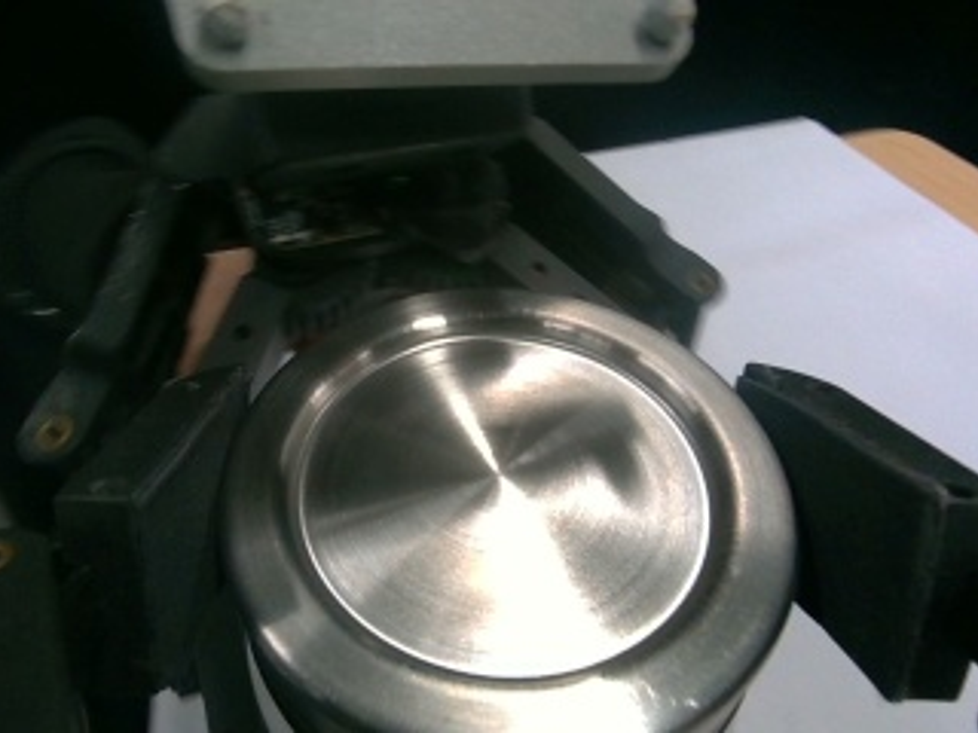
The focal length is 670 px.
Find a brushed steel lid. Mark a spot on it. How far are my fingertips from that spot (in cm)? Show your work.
Where the fingertips would meet: at (485, 404), depth ≈ 11.2 cm
Brushed steel lid: at (508, 526), depth ≈ 7.5 cm
Forward = object depth - fingertip depth = 7.5 - 11.2 = -3.7 cm
Right of the fingertips ≈ 0.0 cm
Down from the fingertips ≈ 1.2 cm
Straight-line distance = √(forward² + right² + down²) = √((-3.7)² + 0.0² + 1.2²) = 3.9 cm
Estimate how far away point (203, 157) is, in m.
0.124
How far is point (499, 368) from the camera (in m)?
0.085
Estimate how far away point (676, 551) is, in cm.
7.3
